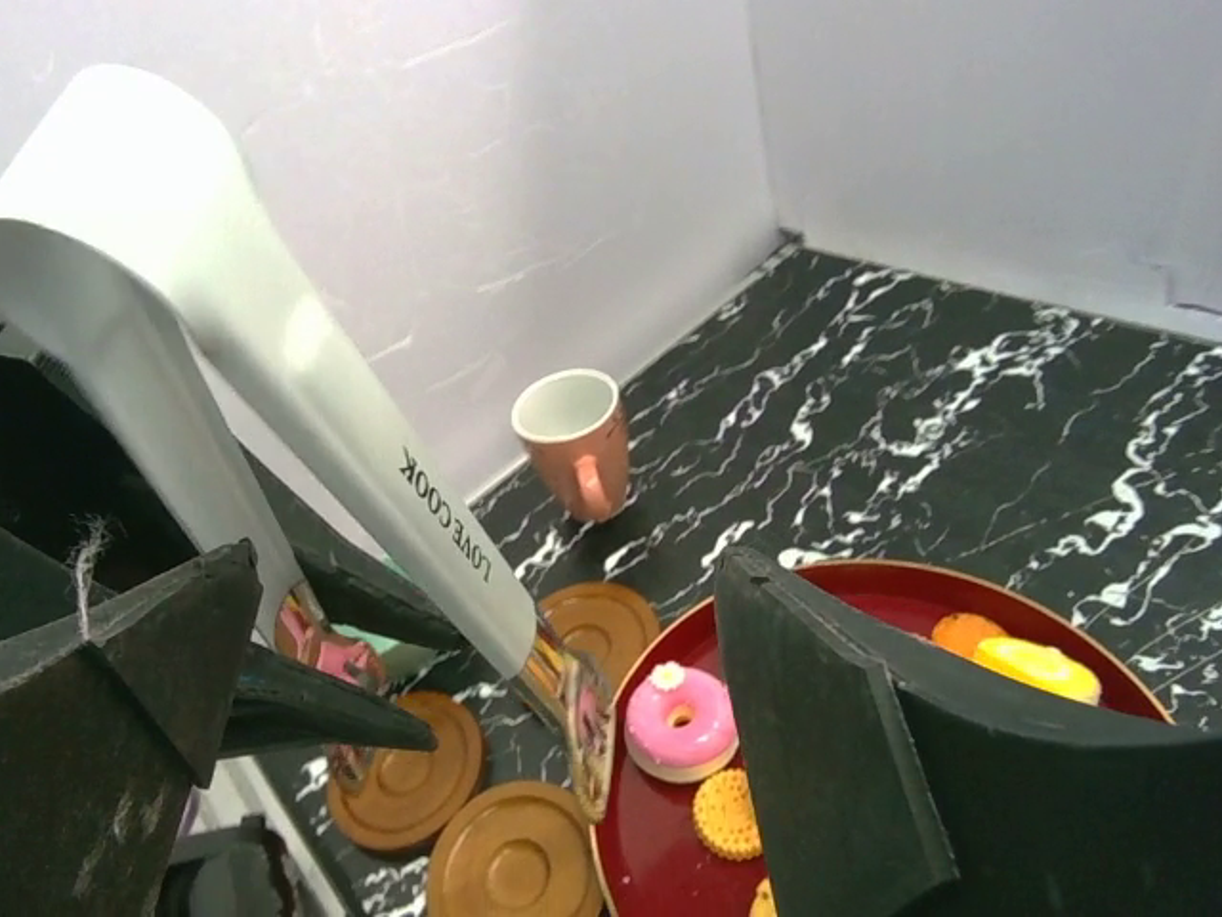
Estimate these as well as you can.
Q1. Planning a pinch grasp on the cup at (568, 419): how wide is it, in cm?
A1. A grasp on the cup at (568, 419) requires a jaw opening of about 7.2 cm.

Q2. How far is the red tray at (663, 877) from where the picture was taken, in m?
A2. Measured from the camera, the red tray at (663, 877) is 0.449 m away.

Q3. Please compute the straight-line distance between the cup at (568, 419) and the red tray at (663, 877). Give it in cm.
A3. A straight line from the cup at (568, 419) to the red tray at (663, 877) would be 32.9 cm long.

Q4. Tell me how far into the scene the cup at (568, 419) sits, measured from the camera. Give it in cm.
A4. The camera sees the cup at (568, 419) at a depth of 64.6 cm.

